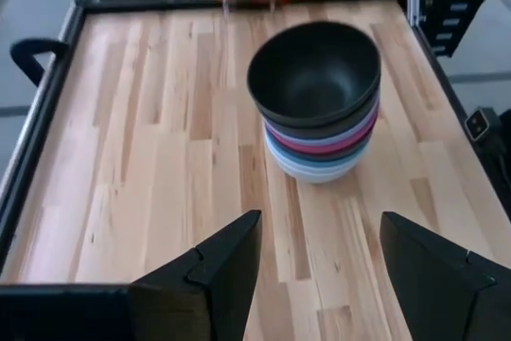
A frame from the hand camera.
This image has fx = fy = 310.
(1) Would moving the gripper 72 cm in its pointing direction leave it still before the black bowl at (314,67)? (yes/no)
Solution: no
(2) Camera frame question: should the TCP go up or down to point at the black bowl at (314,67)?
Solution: up
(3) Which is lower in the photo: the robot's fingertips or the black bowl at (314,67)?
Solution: the robot's fingertips
